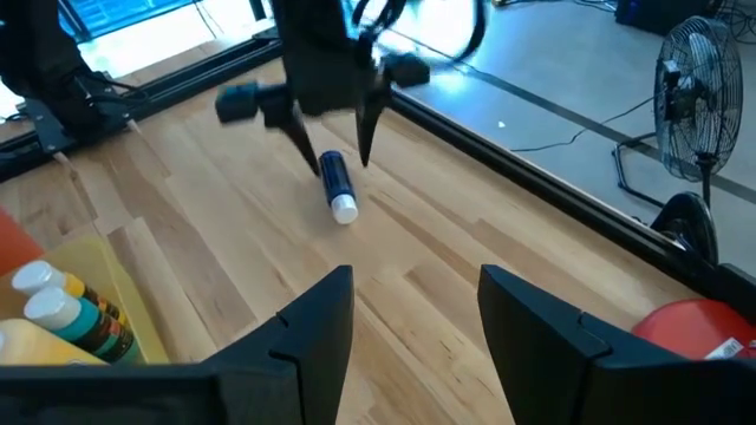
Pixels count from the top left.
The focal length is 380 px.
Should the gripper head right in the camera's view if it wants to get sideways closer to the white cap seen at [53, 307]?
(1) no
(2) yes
(1) no
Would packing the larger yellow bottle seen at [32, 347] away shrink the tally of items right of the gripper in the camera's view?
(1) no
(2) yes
(1) no
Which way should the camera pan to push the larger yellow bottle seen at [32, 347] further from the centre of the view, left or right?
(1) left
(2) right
(2) right
